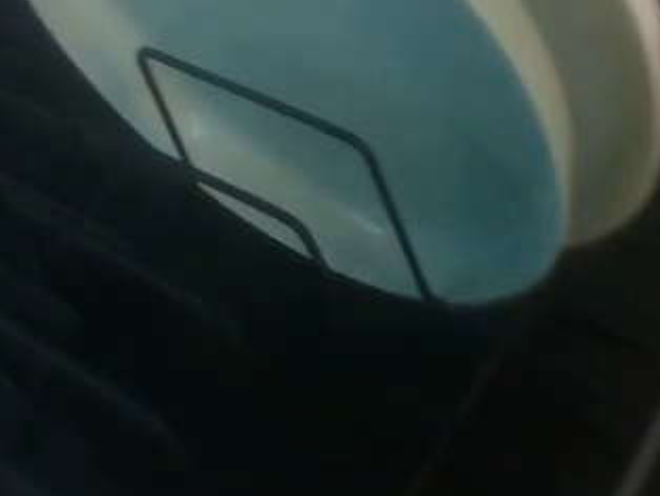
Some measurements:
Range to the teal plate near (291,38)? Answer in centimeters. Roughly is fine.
The camera is separated from the teal plate near (291,38) by 35cm.
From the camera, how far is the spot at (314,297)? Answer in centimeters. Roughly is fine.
The spot at (314,297) sits 41cm from the camera.
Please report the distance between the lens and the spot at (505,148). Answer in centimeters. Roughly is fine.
The depth of the spot at (505,148) is 33cm.
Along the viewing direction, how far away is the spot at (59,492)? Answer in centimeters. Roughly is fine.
In camera coordinates, the spot at (59,492) has a depth of 39cm.
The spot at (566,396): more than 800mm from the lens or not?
No.
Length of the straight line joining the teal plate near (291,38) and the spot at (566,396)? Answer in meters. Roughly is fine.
As the crow flies, the teal plate near (291,38) to the spot at (566,396) is 0.13m.
